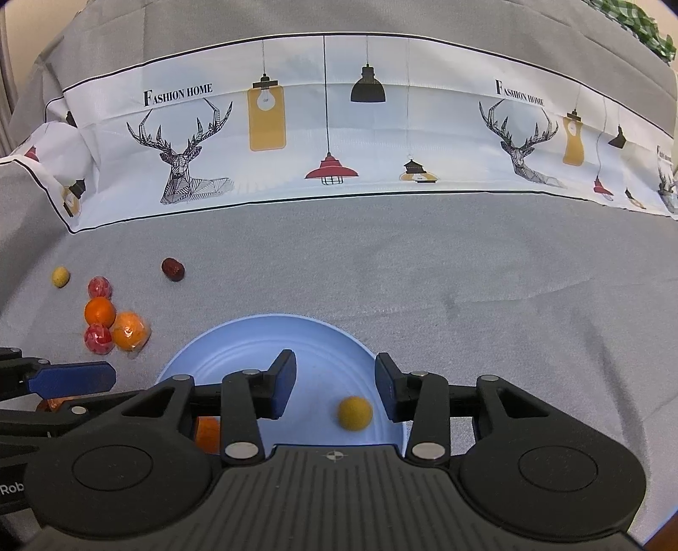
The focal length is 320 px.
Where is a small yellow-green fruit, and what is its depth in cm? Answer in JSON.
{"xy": [354, 413], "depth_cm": 21.2}
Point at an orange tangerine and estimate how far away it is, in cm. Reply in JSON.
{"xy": [208, 433], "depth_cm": 18.1}
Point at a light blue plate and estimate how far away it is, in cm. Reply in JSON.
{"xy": [237, 352], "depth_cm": 25.7}
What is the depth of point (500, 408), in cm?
6.9
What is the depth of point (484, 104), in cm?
44.7
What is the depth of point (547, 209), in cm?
42.3
